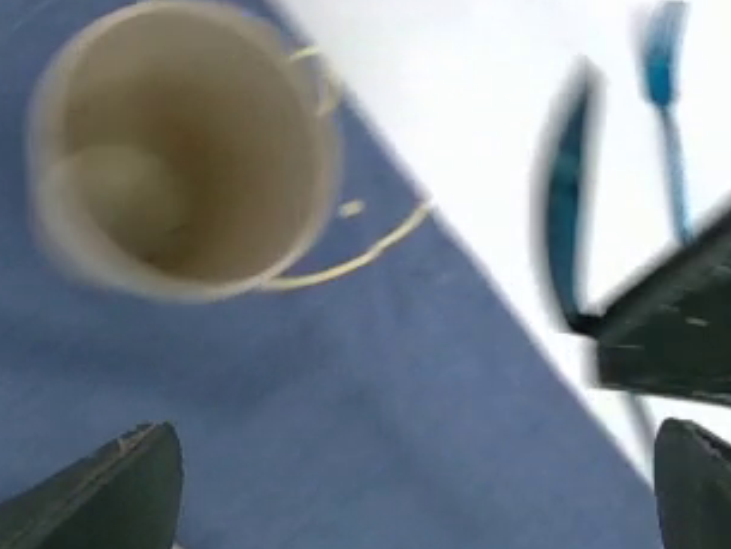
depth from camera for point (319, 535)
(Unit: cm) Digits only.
41.2
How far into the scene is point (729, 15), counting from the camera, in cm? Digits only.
56.9
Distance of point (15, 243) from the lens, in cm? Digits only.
37.1
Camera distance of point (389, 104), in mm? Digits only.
454
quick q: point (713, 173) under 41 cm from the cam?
no
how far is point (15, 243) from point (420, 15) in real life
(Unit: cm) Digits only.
22.2
